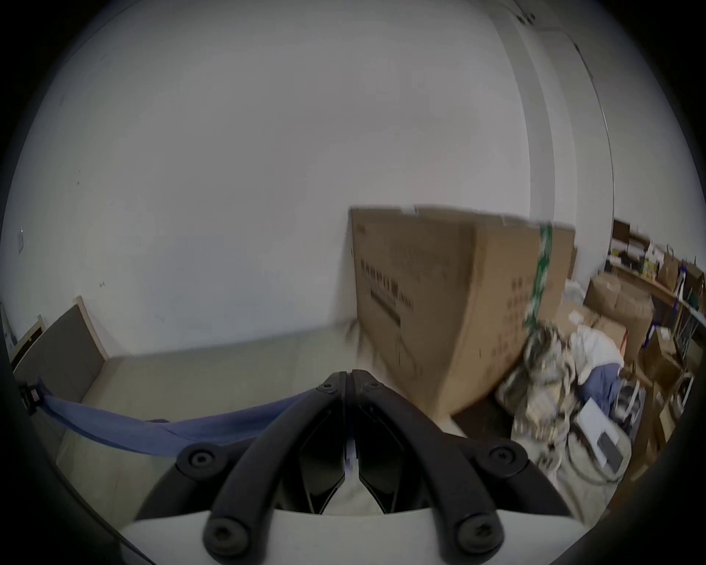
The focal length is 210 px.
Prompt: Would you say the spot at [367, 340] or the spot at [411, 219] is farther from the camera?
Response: the spot at [367, 340]

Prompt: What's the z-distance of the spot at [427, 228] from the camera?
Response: about 33.9 cm

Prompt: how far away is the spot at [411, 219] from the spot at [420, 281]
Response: about 12.1 cm

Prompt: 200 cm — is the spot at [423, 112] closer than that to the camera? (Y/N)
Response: Y

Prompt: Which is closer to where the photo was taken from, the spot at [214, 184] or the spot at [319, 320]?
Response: the spot at [214, 184]

